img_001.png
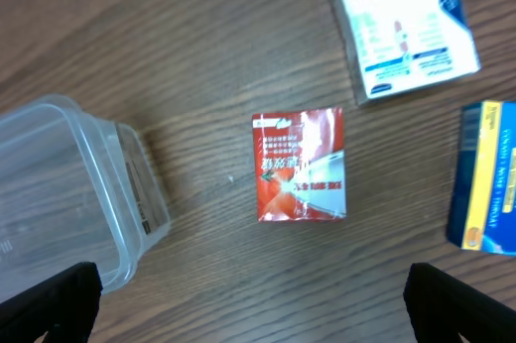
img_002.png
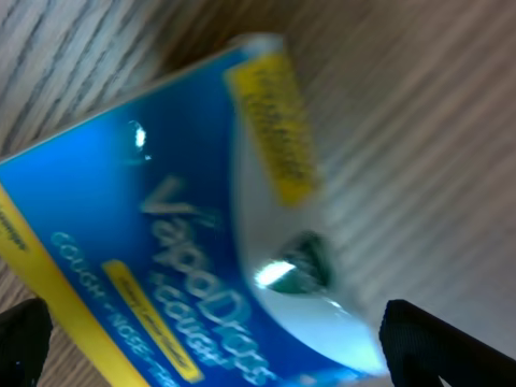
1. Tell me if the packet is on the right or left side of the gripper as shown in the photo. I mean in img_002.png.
left
